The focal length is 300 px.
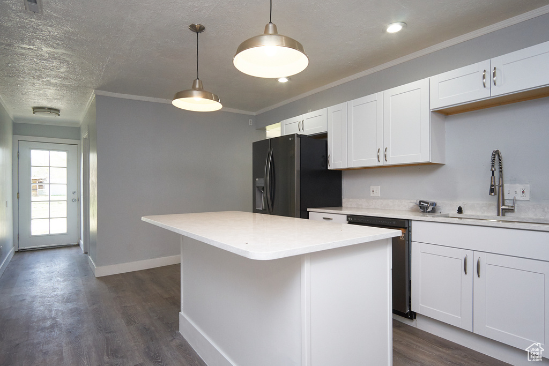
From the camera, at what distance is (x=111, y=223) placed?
13.4 feet

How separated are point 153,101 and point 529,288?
456 centimetres

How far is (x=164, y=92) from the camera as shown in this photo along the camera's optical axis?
4.15m

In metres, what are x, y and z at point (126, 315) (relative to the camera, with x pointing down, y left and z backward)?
(1.21, 1.35, -2.77)

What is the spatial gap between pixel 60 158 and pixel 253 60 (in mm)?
5930

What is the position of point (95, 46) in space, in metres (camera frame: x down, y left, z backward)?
(-1.25, 1.64, -2.77)

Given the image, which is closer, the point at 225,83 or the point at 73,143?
the point at 225,83

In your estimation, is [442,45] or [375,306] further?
[442,45]

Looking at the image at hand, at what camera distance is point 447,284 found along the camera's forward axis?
2.20 meters

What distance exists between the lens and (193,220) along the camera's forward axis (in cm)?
208

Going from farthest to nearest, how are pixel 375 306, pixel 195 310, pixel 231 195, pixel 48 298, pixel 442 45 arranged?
pixel 231 195 → pixel 48 298 → pixel 442 45 → pixel 195 310 → pixel 375 306

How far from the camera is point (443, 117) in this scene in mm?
2691

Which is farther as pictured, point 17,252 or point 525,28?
point 17,252

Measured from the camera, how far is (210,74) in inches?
138

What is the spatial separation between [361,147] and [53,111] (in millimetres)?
4883

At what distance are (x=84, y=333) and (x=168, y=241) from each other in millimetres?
2103

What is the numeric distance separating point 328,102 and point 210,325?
115 inches

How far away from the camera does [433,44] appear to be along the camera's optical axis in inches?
108

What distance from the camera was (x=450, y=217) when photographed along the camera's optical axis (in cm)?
226

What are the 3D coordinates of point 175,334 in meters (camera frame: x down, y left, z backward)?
(1.20, 0.79, -2.41)

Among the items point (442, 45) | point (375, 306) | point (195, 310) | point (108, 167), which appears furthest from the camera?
point (108, 167)

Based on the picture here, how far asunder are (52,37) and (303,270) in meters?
2.89

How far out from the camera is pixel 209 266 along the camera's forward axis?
2012 mm
